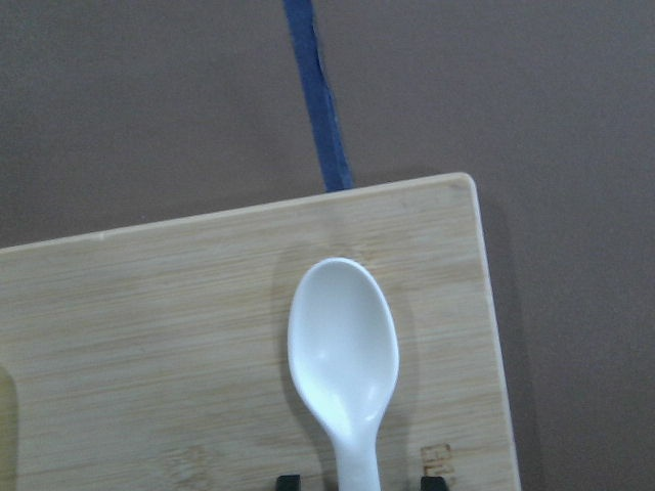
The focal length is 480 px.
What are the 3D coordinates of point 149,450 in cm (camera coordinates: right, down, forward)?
(-5.7, 6.5, 15.3)

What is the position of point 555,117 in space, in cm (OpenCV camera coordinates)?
(7.9, -4.6, 16.6)

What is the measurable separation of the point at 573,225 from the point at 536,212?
0.014 m

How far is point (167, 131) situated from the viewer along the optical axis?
0.539 feet

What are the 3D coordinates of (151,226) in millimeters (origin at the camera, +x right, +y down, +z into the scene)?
(-56, -7, 151)

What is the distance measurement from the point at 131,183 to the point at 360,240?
8.2 centimetres

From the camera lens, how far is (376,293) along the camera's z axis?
5.71 inches

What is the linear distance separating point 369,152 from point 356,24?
0.145 feet

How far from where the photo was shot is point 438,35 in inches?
6.46

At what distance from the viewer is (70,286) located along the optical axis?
151 millimetres

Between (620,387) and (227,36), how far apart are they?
0.610 feet

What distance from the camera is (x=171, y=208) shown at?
165 millimetres

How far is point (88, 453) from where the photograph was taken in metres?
0.153

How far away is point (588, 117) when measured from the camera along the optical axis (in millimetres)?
166

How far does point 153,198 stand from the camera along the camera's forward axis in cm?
16.5

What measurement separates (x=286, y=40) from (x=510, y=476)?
0.538 feet

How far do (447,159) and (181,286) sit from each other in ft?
0.326

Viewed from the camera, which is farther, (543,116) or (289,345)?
(543,116)

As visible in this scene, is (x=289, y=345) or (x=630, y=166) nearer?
(x=289, y=345)

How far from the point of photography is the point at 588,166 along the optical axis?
0.167 meters
